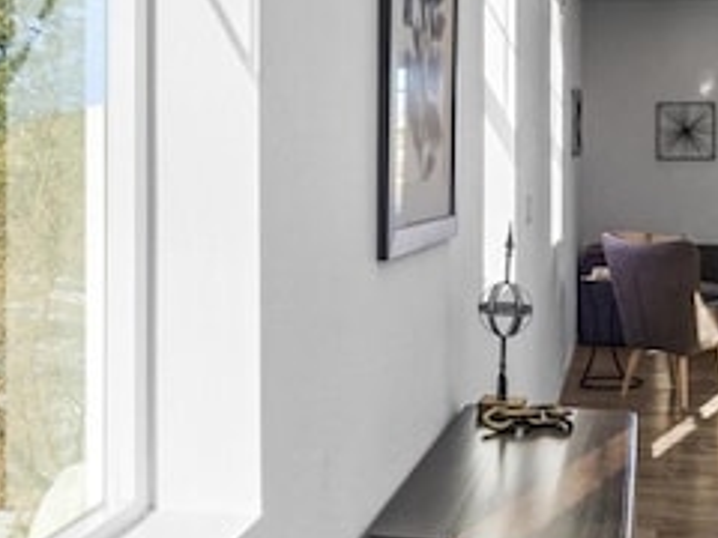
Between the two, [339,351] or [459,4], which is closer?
[339,351]

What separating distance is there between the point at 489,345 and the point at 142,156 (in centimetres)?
190

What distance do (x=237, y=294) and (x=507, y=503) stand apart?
0.76 m

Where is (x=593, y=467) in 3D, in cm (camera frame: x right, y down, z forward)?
(43, 36, 188)

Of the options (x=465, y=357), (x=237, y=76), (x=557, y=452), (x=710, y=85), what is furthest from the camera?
(x=710, y=85)

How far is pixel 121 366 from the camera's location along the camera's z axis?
1.15 metres

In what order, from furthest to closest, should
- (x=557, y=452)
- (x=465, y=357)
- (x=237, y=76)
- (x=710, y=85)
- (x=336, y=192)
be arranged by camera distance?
1. (x=710, y=85)
2. (x=465, y=357)
3. (x=557, y=452)
4. (x=336, y=192)
5. (x=237, y=76)

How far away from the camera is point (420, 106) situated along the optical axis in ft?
6.25

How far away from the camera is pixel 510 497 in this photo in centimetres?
173

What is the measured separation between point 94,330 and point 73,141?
19 cm

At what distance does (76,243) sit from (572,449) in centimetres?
122

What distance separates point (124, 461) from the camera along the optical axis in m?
1.15

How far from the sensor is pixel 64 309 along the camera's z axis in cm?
106

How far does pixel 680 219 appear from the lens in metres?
8.31

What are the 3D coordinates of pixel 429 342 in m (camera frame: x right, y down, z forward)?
(0.14, 0.14, 2.06)

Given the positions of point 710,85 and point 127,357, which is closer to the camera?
point 127,357

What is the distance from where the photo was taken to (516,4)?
3499 millimetres

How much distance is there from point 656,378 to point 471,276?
4147mm

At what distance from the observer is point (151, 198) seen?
116 cm

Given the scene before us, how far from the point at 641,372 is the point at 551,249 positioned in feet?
5.92

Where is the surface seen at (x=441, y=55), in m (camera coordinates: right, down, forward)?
(0.17, -0.43, 2.09)

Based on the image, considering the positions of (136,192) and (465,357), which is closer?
(136,192)

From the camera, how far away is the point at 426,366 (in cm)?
204
